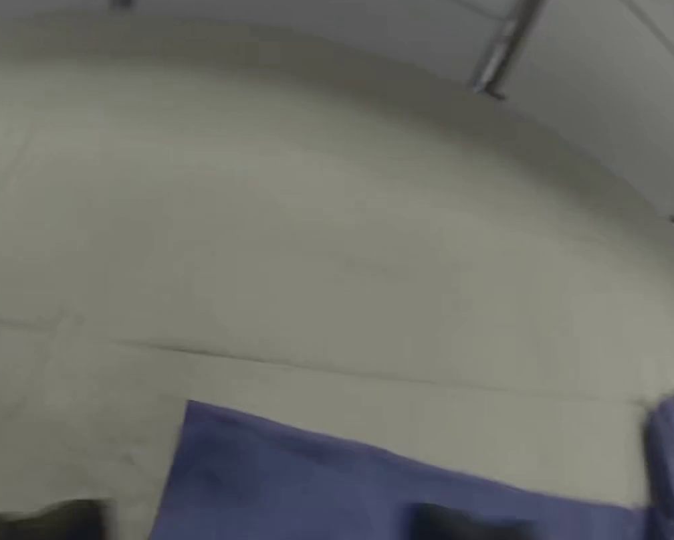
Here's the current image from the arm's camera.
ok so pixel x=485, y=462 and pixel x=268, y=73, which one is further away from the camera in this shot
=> pixel x=268, y=73
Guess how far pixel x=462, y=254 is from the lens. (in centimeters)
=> 27.3 centimetres
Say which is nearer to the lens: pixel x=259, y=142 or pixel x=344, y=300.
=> pixel x=344, y=300
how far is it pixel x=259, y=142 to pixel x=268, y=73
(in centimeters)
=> 14.8 centimetres
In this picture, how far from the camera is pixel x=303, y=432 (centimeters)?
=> 15.9 centimetres
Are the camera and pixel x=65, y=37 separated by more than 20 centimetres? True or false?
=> true
